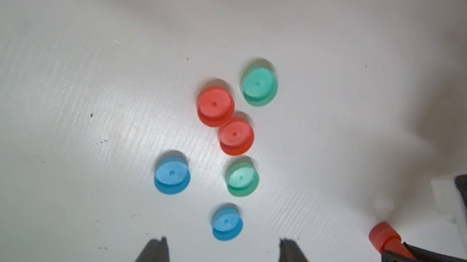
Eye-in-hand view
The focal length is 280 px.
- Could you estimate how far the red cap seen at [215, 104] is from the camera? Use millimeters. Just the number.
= 196
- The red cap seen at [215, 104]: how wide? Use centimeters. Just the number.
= 2.7
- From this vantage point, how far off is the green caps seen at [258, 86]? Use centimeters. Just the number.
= 20.0
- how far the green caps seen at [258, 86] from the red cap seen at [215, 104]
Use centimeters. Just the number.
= 3.3
